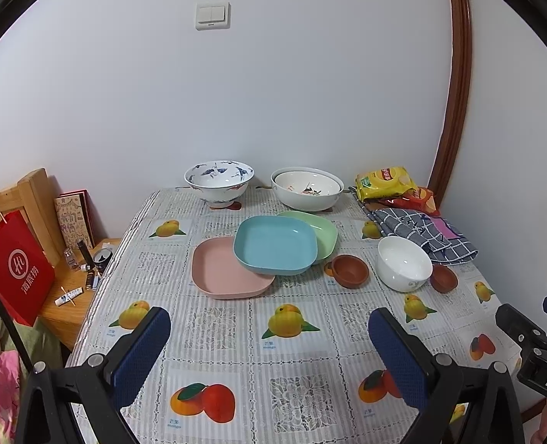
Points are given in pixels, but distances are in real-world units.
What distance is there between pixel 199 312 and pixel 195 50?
0.629 meters

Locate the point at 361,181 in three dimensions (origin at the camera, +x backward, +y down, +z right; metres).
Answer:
(-0.653, -0.120, 0.257)

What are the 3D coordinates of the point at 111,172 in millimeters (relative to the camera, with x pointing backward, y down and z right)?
(-625, -171, -519)

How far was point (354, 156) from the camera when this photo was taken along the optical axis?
699 mm

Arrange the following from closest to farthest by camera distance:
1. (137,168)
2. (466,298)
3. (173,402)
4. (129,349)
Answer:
1. (129,349)
2. (173,402)
3. (466,298)
4. (137,168)

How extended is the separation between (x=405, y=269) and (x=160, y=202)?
0.624 m

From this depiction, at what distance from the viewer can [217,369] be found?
0.846 feet

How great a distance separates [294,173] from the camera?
68.1 cm

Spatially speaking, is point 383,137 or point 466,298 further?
point 383,137

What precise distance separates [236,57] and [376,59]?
40.3 centimetres

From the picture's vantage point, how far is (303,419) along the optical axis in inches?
8.19

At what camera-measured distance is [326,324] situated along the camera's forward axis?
1.090 feet

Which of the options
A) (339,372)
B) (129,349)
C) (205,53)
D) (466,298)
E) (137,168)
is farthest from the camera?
(137,168)

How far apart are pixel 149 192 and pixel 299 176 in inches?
18.60

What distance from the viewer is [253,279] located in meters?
0.389

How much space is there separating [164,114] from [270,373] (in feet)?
2.172

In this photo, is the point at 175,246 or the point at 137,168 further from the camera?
the point at 137,168

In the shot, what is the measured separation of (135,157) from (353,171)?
26.88 inches

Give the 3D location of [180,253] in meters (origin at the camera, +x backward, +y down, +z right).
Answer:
(-0.439, 0.060, -0.183)

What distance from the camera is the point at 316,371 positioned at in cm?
26.6

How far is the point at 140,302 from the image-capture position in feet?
1.096

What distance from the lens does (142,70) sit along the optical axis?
487 mm
